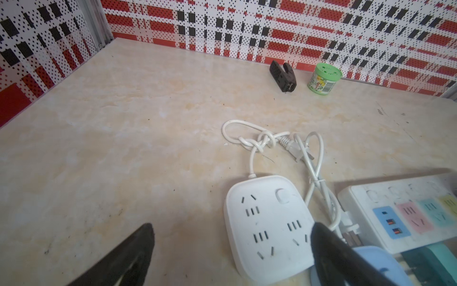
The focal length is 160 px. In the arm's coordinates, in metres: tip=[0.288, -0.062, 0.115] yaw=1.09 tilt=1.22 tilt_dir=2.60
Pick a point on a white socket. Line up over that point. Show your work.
White socket: at (267, 223)
Spot straight below the gripper: (215, 265)
Error right in the picture ≈ 0.054 m
Error up in the picture ≈ 0.031 m
Picture right, in the arm's axes = (cos(yaw), sin(yaw)) = (cos(1.09), sin(1.09)) = (0.462, 0.887)
Picture up, in the arm's axes = (-sin(yaw), cos(yaw)) = (-0.887, 0.462)
Move = error right * picture right + error up * picture up = 0.054 * (0.462, 0.887) + 0.031 * (-0.887, 0.462) = (-0.003, 0.062) m
Goal = tip + move = (0.288, -0.062) + (-0.003, 0.062) = (0.285, 0.000) m
Length of the move = sqrt((-0.003)^2 + 0.062^2) = 0.062 m
Lined up before moving (within 0.02 m)? 0.062 >= 0.02, so no
